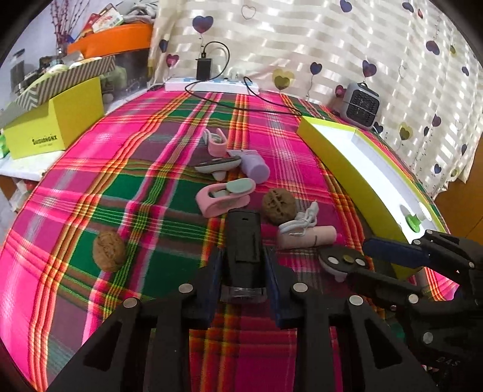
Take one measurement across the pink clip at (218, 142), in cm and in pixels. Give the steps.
True size ≈ 2.6 cm
Endpoints: (205, 143), (227, 142)
Apparent size = √((227 − 205)² + (143 − 142)²) = 22 px
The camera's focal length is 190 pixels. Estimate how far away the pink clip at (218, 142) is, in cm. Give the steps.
Distance = focal length × true size / apparent size = 190 × 2.6 / 22 = 22.5 cm
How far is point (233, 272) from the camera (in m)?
0.11
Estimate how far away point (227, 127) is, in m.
0.27
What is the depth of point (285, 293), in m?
0.08
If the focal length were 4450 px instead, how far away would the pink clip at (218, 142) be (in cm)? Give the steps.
Distance = focal length × true size / apparent size = 4450 × 2.6 / 22 = 525.9 cm
